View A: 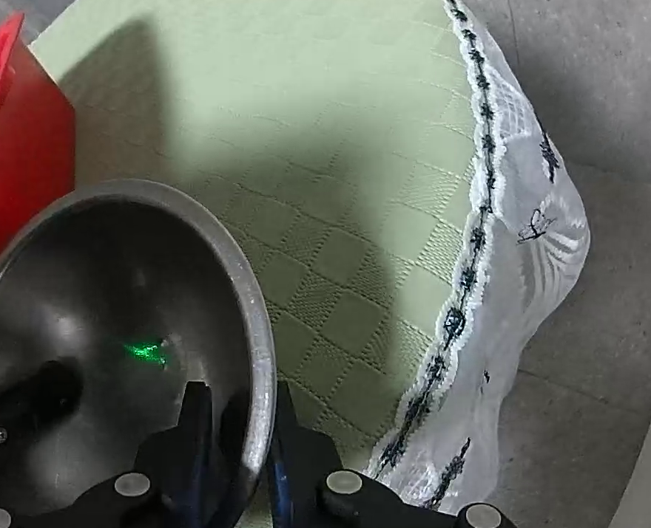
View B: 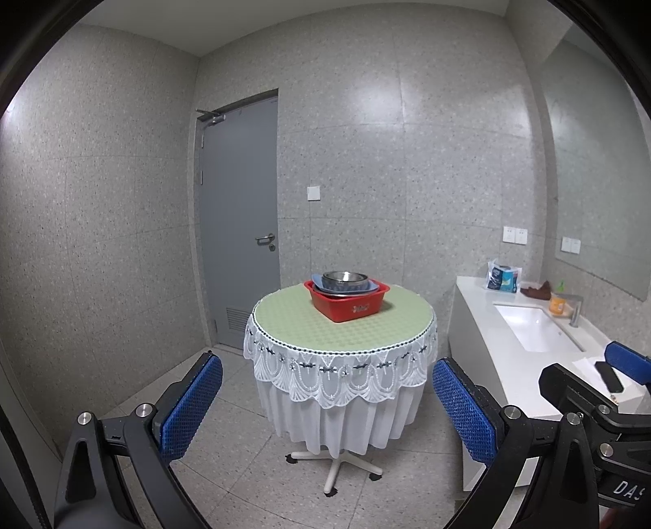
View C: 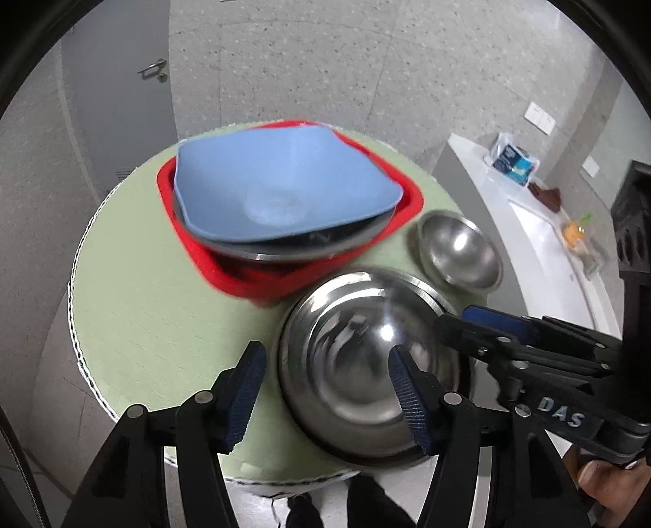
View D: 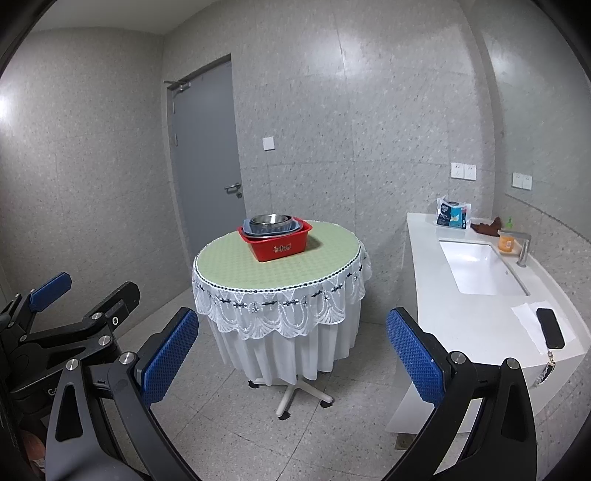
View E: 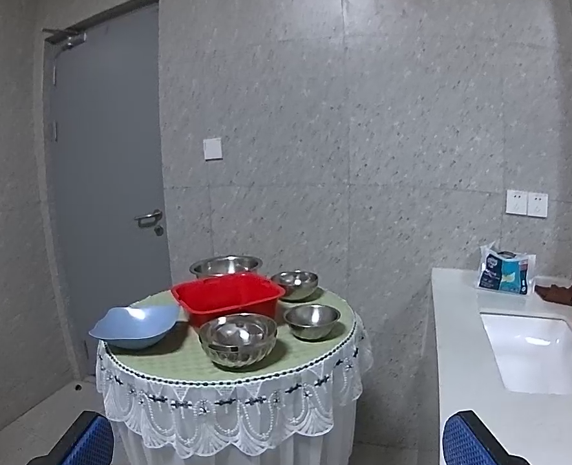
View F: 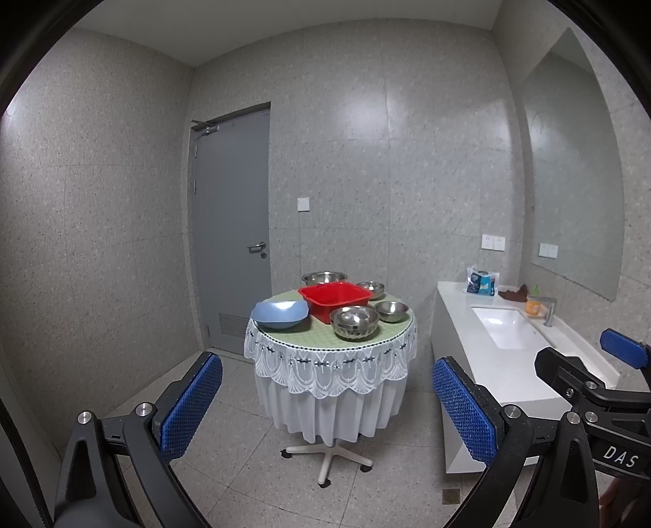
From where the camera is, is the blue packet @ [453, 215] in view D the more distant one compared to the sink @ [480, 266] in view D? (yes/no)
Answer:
Yes
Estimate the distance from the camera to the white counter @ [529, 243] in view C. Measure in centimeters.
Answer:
Estimated at 54.0cm.
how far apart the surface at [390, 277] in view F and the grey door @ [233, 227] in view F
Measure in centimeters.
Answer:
~125.7cm
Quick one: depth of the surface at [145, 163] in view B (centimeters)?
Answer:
The camera is 141.8cm from the surface at [145, 163] in view B.
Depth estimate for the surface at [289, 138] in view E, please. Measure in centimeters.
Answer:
It's roughly 149.9cm from the lens.
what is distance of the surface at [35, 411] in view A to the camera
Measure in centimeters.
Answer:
Close to 11.7cm.
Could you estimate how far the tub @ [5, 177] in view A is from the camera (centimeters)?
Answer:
15.5cm or so.
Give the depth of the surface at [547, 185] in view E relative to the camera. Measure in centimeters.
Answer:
Estimated at 123.6cm.
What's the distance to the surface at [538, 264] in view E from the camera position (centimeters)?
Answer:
About 128.8cm.
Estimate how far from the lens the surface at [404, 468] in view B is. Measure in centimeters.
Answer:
Its depth is about 98.4cm.
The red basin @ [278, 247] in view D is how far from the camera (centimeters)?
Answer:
66.2cm.
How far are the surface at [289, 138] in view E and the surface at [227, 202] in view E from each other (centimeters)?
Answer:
The distance is about 36.4cm.
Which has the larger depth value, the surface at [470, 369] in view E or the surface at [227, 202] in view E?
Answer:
The surface at [227, 202] in view E, by depth.
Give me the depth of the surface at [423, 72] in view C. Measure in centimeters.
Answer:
Looks like 57.4cm.
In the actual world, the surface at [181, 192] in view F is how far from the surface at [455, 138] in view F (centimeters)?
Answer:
Roughly 222.0cm.
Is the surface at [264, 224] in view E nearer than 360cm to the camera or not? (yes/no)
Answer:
Yes
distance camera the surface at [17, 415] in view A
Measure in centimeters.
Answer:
10.8cm from the camera.
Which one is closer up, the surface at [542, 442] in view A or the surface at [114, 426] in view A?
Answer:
Pretty sure it's the surface at [114, 426] in view A.
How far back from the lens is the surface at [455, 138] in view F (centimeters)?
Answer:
Estimated at 136.8cm.
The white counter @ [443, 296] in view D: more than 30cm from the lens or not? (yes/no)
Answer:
Yes
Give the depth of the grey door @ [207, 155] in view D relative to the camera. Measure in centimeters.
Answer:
Roughly 166.9cm from the viewpoint.
